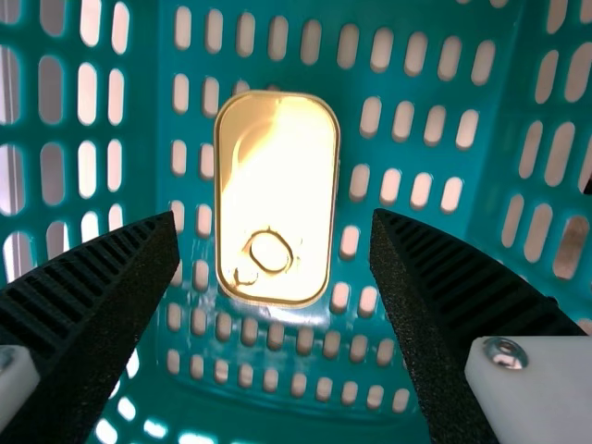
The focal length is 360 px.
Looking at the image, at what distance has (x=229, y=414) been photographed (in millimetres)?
254

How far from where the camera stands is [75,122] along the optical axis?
0.525 ft

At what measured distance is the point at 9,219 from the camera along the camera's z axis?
0.138 meters

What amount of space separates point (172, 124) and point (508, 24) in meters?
0.191

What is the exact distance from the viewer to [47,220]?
15.5 centimetres

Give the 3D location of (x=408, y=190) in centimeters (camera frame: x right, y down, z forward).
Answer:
(6.6, -1.5, 21.2)

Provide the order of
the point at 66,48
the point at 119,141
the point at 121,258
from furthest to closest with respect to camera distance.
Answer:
the point at 119,141
the point at 66,48
the point at 121,258

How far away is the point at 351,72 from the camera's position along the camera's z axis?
7.76 inches

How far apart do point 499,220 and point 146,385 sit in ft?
0.814

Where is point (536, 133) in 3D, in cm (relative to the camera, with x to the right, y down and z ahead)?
(11.3, -3.9, 16.7)

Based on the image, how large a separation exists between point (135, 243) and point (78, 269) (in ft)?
0.061

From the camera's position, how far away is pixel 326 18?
0.191 meters

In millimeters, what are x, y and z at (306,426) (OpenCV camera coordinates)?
(7, 148, 251)

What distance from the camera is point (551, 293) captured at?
150 millimetres

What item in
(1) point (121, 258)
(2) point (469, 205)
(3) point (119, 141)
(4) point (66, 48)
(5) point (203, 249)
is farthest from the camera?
(5) point (203, 249)

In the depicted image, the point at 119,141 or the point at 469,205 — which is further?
the point at 469,205

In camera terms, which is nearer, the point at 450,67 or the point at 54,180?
the point at 54,180

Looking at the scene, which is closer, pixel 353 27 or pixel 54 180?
pixel 54 180

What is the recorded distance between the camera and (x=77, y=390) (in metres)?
0.077

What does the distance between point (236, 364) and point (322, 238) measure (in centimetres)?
13.8

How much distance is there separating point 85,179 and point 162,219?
84 millimetres

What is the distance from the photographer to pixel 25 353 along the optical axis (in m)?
0.067

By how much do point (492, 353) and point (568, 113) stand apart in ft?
0.448
